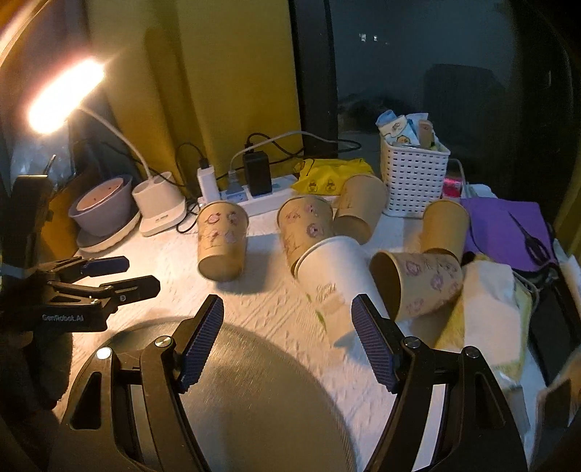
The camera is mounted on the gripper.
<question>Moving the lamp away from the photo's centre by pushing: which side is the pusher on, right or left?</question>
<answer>right</answer>
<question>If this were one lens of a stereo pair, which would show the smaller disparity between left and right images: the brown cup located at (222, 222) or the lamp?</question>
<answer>the lamp</answer>
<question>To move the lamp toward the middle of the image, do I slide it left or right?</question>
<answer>right</answer>
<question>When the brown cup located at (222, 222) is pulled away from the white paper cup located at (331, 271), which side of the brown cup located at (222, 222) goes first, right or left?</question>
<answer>left</answer>
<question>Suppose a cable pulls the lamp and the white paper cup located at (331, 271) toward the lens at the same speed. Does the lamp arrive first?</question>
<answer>no</answer>
